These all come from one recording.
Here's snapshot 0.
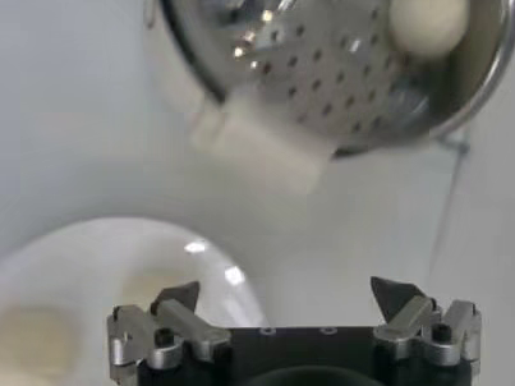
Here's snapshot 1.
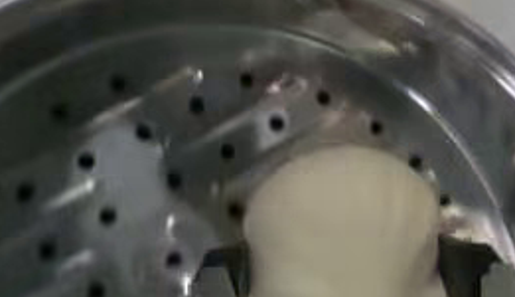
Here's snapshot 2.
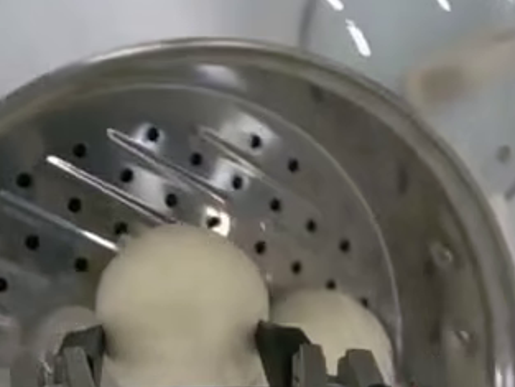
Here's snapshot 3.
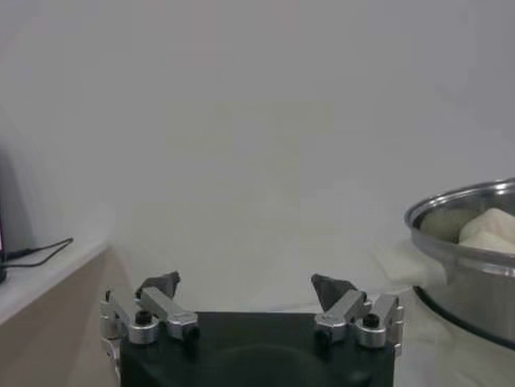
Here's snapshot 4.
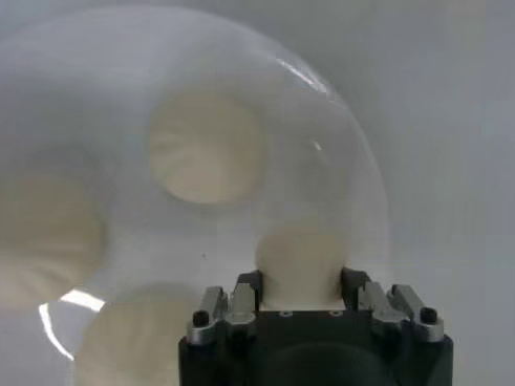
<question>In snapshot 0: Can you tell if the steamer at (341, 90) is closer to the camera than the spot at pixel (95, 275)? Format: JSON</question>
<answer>{"answer": true}</answer>
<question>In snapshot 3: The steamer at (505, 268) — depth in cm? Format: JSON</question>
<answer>{"answer_cm": 26.1}</answer>
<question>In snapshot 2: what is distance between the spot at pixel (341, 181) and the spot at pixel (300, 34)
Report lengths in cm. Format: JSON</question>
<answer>{"answer_cm": 20.5}</answer>
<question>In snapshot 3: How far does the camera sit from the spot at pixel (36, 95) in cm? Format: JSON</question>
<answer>{"answer_cm": 63.9}</answer>
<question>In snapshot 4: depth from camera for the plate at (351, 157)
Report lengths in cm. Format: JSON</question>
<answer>{"answer_cm": 26.3}</answer>
